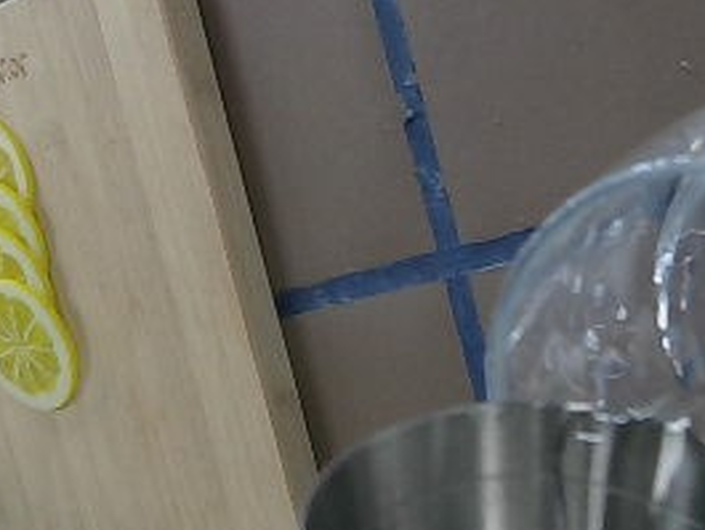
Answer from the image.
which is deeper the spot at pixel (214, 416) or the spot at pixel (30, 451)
That would be the spot at pixel (30, 451).

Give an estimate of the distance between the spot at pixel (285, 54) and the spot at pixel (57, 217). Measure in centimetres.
Around 13.1 centimetres, point to point.

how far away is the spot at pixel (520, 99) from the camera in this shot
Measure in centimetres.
Roughly 37.8 centimetres.

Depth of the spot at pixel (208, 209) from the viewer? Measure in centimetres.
About 45.2 centimetres.

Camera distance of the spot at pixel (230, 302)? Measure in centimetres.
45.4 centimetres.

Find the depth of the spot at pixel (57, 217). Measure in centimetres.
The spot at pixel (57, 217) sits about 50.8 centimetres away.

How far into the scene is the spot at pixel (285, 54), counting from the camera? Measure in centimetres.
Its depth is about 43.6 centimetres.

